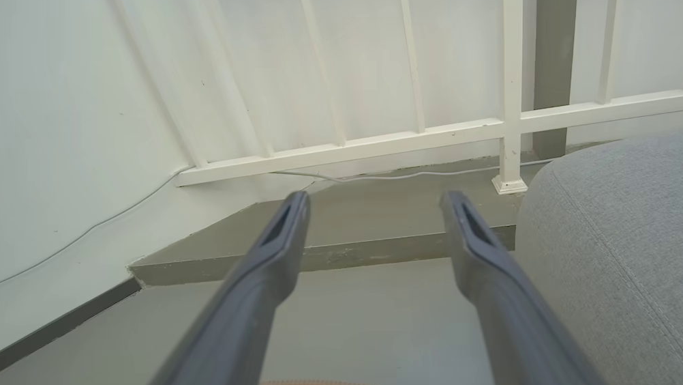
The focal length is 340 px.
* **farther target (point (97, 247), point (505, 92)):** point (97, 247)
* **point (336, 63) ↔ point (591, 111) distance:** 64.6 cm
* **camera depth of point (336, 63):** 94.1 cm
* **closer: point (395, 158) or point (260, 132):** point (260, 132)
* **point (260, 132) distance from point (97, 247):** 50.2 cm
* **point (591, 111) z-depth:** 65.7 cm
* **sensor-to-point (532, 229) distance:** 42.0 cm
